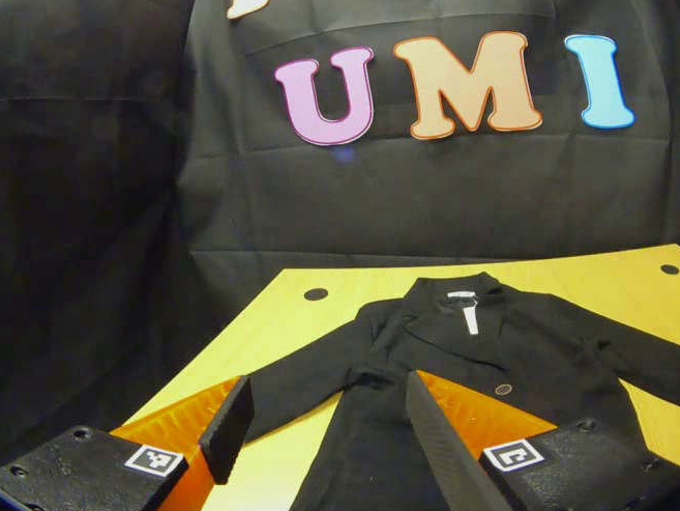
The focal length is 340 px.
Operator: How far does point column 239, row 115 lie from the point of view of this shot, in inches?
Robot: 34.1 in
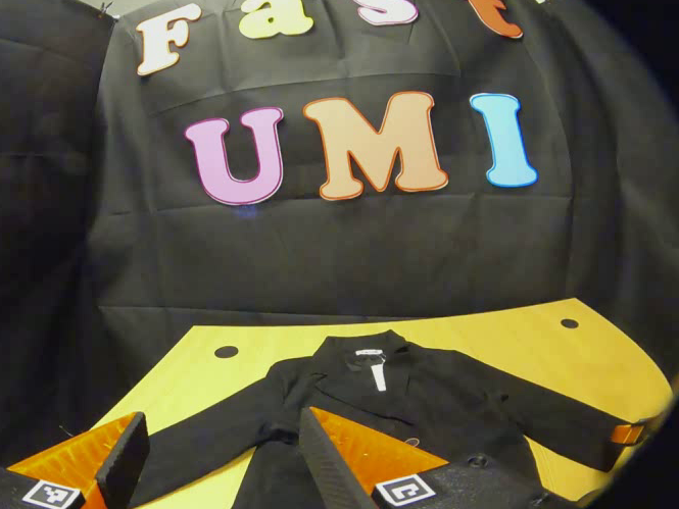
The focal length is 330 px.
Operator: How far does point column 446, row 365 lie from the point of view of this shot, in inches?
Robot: 19.4 in
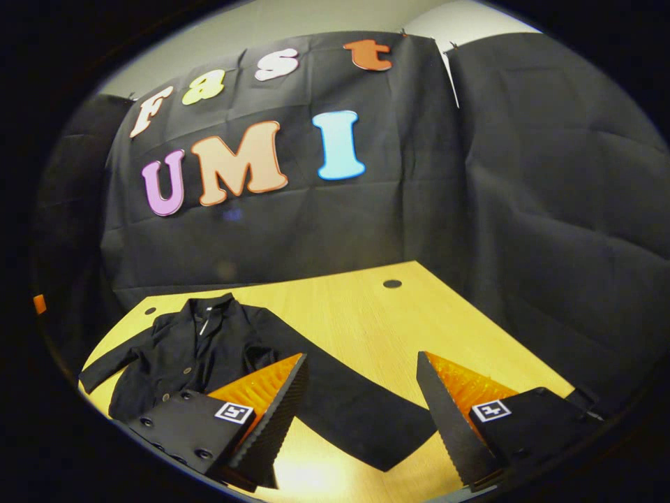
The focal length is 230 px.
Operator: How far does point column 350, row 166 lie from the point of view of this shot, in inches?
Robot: 30.7 in
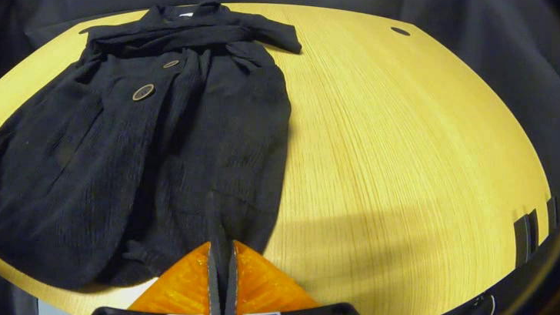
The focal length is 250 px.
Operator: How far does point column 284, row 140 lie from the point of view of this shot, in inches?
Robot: 8.3 in
